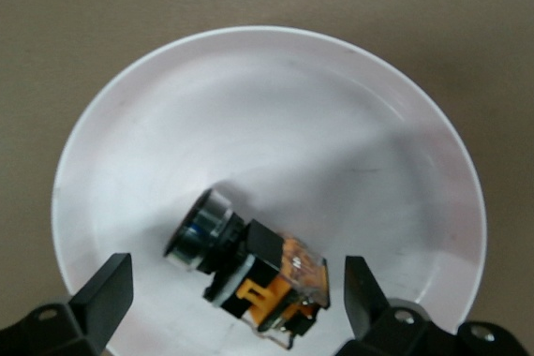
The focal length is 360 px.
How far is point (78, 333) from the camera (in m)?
0.10
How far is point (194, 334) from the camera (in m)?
0.19
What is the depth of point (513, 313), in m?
0.17
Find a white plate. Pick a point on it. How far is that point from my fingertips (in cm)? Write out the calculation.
Where the fingertips would meet: at (241, 264), depth ~ 16.4 cm
White plate: at (329, 149), depth ~ 16.2 cm
Forward = object depth - fingertip depth = 16.2 - 16.4 = -0.2 cm
Right of the fingertips ~ 3.9 cm
Down from the fingertips ~ -5.2 cm
Straight-line distance = sqrt(forward**2 + right**2 + down**2) = sqrt((-0.2)**2 + 3.9**2 + (-5.2)**2) = 6.5 cm
